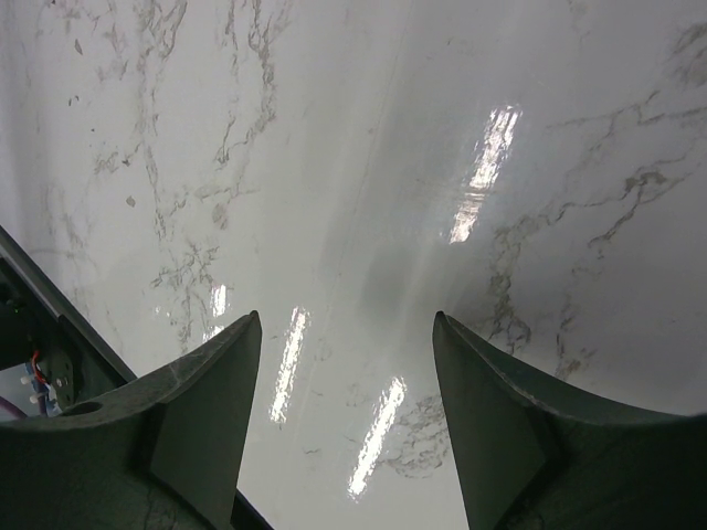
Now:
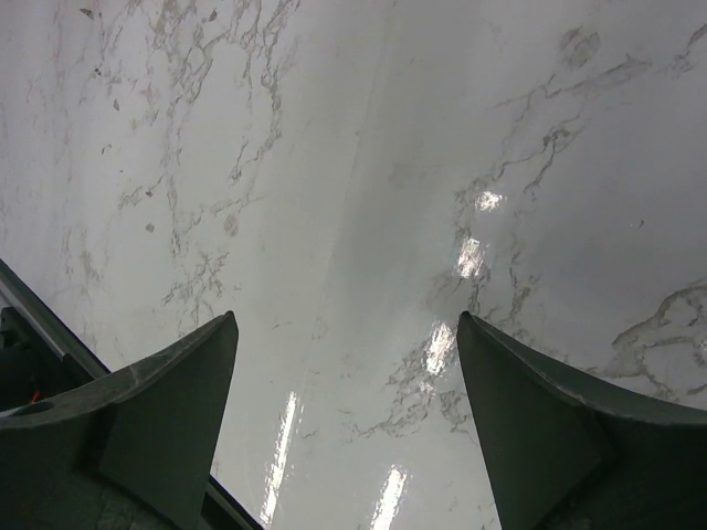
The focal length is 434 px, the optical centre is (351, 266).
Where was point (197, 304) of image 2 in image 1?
[187, 295]
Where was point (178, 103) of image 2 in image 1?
[149, 55]
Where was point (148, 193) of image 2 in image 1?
[125, 162]
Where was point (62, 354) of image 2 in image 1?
[57, 316]
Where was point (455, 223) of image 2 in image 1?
[492, 267]
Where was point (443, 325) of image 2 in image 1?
hidden
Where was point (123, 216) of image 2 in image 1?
[100, 183]
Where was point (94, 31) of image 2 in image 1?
out of view
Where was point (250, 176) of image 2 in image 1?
[239, 162]
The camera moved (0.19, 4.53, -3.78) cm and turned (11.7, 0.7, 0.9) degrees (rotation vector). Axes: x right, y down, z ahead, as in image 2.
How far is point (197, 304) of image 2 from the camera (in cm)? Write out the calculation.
Same point in image 1: (187, 295)
Lens distortion: small
Without the rotation = (187, 295) rotated by (-11.7, -0.7, -0.9) degrees = (176, 390)
Disparity in y = 390 - 304 = 86 px
Pixels from centre = 390 - 266 = 124 px
Depth = (focal length * move down - pixels from centre * move ahead) / disparity = (434 * 4.53 - 124 * (-3.78)) / 86 = (1966.02 - (-468.72)) / 86 = 2434.74 / 86 = 28.3 cm
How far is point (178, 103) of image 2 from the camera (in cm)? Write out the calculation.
Same point in image 1: (149, 55)
Lens distortion: small
Without the rotation = (149, 55) rotated by (-11.7, -0.7, -0.9) degrees = (155, 158)
Disparity in y = 158 - 103 = 55 px
Pixels from centre = 158 - 266 = -108 px
Depth = (focal length * move down - pixels from centre * move ahead) / disparity = (434 * 4.53 - (-108) * (-3.78)) / 55 = (1966.02 - 408.24) / 55 = 1557.78 / 55 = 28.3 cm
